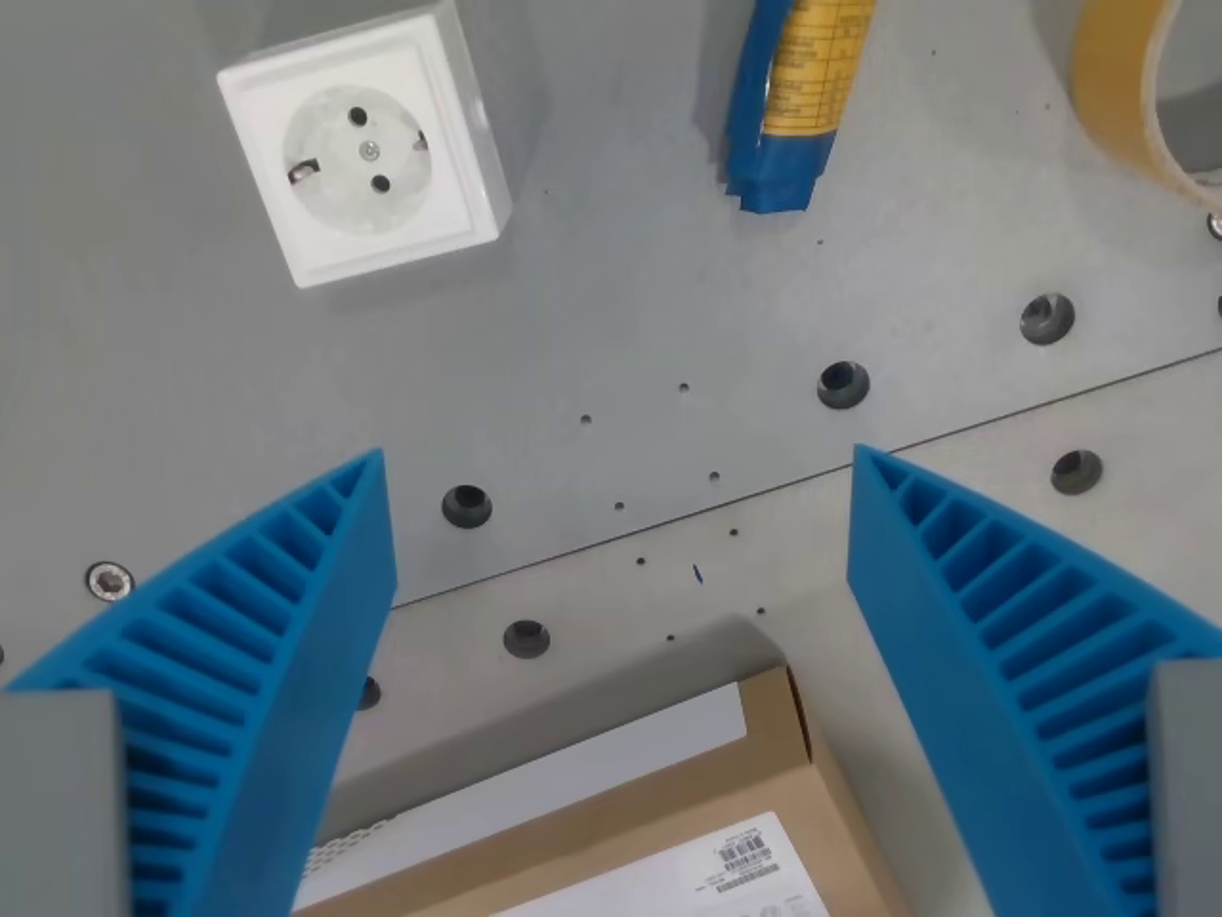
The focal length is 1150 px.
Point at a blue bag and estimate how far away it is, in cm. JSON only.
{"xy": [795, 96], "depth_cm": 32.7}
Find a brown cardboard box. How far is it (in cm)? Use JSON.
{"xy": [631, 833], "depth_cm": 40.7}
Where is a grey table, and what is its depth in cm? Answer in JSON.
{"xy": [631, 344], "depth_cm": 39.5}
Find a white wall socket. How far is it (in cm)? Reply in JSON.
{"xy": [369, 146], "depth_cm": 33.2}
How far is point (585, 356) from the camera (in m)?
0.396
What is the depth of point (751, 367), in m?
0.399
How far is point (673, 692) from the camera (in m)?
0.458
